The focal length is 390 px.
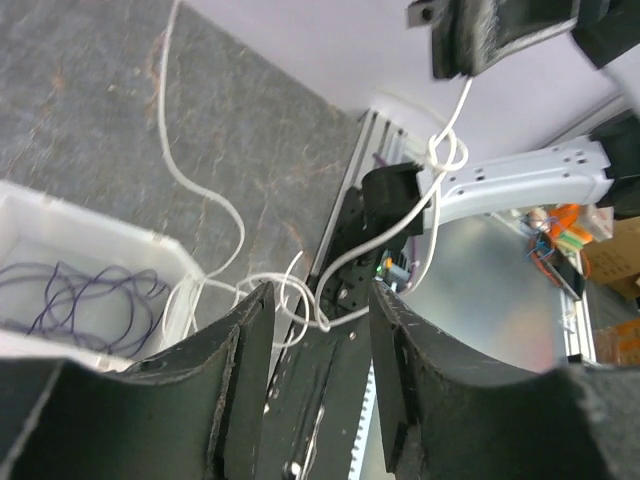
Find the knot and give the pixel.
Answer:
(447, 152)

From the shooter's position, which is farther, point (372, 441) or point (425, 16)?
point (372, 441)

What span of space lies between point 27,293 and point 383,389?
362 millimetres

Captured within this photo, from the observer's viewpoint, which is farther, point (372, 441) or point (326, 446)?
point (372, 441)

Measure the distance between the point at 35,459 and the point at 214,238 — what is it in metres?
0.443

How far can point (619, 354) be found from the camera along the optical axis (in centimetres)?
205.1

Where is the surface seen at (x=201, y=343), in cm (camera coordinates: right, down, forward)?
(-2.8, 2.3, 8.8)

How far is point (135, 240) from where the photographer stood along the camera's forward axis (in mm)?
340

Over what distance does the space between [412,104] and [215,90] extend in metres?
0.349

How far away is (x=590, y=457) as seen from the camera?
31 mm

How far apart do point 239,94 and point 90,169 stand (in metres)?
0.250

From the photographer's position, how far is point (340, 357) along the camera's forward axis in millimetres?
470

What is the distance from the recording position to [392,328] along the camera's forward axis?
0.322 ft

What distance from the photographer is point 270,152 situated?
22.26 inches

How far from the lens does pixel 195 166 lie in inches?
19.38

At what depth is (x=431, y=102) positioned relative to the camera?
2.281 feet

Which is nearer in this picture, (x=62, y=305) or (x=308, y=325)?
(x=62, y=305)

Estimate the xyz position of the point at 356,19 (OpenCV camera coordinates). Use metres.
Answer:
(0.048, -0.351, 0.617)
